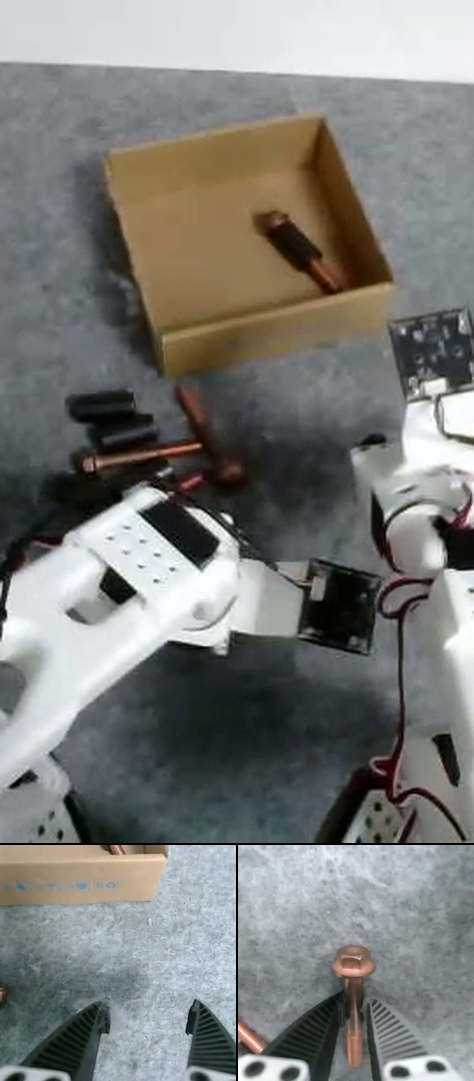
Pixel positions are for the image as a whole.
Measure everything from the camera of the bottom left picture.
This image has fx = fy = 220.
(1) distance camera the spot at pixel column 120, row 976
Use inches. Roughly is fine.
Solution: 7 in.
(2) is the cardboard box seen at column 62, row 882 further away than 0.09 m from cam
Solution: Yes.
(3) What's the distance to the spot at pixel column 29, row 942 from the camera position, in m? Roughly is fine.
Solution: 0.18 m.
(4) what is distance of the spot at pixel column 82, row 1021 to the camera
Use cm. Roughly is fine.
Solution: 11 cm.
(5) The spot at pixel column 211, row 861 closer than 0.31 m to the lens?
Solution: Yes.
